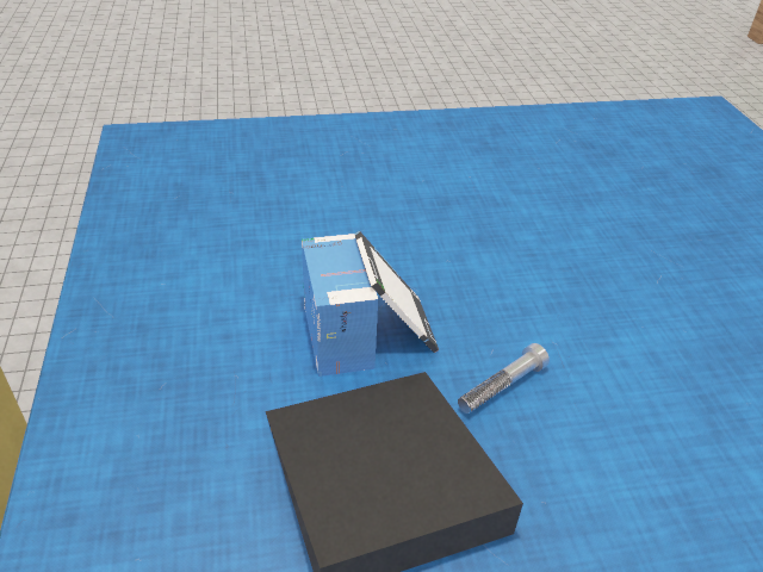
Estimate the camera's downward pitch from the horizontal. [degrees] 41°
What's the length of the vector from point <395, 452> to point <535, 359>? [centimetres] 12.6 centimetres
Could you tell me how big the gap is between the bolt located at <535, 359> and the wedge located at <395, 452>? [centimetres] 0.6 centimetres
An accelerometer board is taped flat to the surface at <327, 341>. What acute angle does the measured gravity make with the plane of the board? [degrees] 0°
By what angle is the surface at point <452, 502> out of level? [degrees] 14°
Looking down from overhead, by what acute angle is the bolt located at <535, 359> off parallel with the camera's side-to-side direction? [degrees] 40°
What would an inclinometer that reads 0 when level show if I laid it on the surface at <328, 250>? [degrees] 0°
